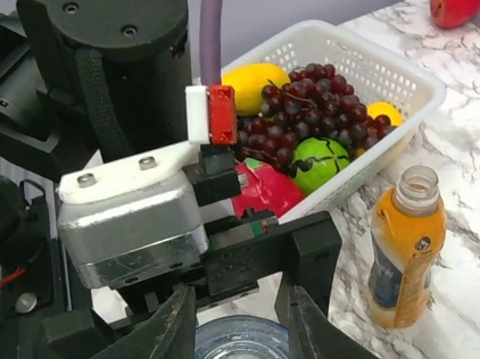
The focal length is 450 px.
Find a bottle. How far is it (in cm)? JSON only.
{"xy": [410, 218], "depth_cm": 33.7}
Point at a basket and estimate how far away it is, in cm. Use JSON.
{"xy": [379, 74], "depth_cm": 59.5}
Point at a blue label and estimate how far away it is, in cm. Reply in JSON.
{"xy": [387, 276], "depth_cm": 39.9}
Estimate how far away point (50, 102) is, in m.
0.22
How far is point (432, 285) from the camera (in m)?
0.51
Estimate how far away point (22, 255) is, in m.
0.60
